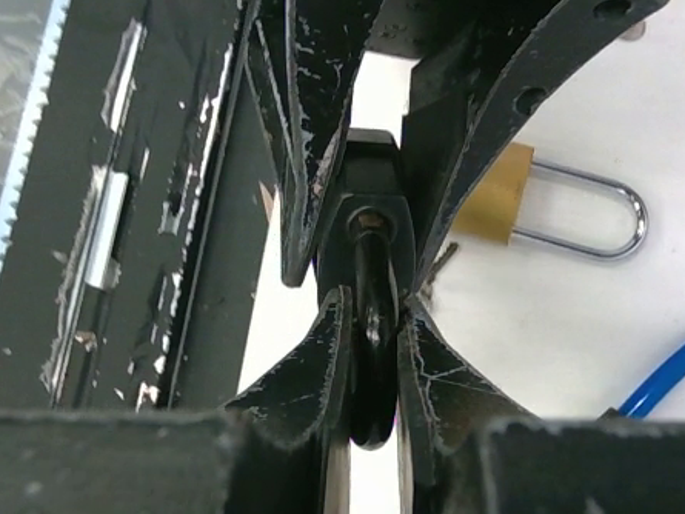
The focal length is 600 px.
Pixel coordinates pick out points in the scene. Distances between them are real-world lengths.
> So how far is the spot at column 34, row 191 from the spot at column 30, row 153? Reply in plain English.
It comes to 25mm.
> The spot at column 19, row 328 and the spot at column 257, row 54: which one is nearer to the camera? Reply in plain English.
The spot at column 257, row 54 is the nearer one.
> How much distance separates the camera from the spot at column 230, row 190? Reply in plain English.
Roughly 372mm from the viewpoint.
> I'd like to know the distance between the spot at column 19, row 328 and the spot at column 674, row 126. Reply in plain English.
Around 397mm.
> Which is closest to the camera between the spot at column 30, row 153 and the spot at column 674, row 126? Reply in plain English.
I'd say the spot at column 674, row 126.
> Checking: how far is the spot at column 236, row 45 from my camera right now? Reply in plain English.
Roughly 375mm.
